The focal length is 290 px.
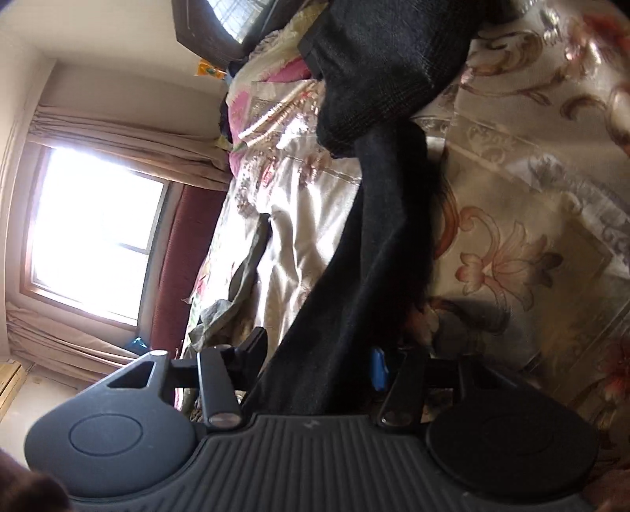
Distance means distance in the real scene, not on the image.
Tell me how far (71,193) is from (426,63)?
280.5cm

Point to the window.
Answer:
[94, 232]

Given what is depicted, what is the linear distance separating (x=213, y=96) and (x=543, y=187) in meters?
2.422

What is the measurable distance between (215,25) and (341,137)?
107.9 cm

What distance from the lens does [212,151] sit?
6.536ft

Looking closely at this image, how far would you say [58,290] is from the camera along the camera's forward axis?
198.1cm

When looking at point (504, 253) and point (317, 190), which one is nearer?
point (504, 253)

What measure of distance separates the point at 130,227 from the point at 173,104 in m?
1.078

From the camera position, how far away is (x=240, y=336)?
477 mm

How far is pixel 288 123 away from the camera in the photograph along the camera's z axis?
0.520 meters

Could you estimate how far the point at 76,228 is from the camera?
195.7 cm

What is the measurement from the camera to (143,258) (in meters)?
2.244

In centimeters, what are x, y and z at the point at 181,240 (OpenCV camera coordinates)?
(-98.7, -19.9, 209.2)

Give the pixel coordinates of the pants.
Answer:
(378,221)

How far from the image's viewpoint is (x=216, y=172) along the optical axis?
6.709 ft

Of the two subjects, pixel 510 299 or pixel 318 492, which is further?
pixel 510 299

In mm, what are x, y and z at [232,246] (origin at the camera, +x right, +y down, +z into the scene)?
(-205, -50, 748)

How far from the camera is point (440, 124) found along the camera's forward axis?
0.148 metres

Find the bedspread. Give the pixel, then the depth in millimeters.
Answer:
(531,221), 79 millimeters

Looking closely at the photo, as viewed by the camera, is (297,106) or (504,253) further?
(297,106)
